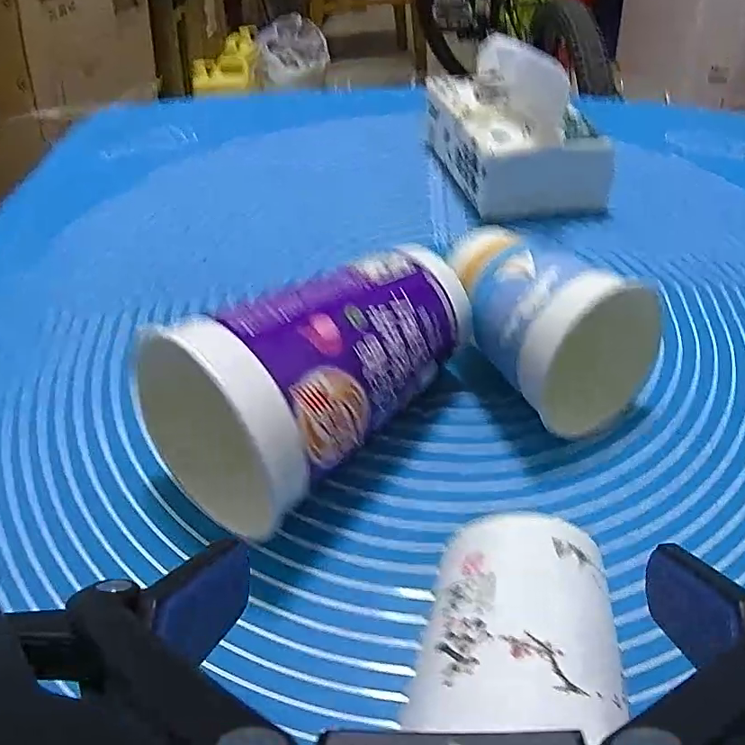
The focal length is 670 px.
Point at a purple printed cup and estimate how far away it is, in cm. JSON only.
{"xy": [258, 396], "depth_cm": 19.7}
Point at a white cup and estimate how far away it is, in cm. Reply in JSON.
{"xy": [518, 648], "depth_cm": 15.0}
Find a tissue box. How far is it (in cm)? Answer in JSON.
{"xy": [507, 173], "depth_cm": 39.0}
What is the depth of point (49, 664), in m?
0.082
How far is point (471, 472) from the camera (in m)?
0.268
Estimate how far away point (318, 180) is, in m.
0.447
